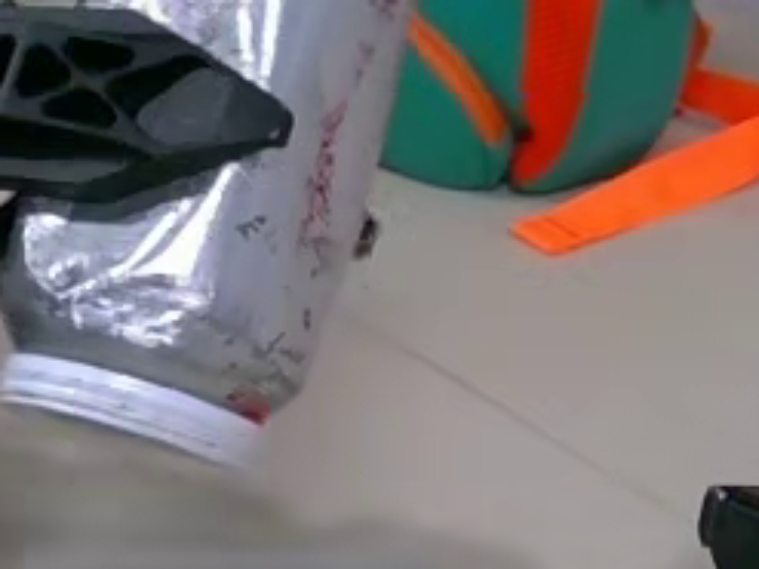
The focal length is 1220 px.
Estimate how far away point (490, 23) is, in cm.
51.0
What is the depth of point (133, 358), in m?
0.193
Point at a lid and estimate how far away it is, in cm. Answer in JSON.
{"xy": [41, 382], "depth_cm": 19.5}
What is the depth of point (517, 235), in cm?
51.6
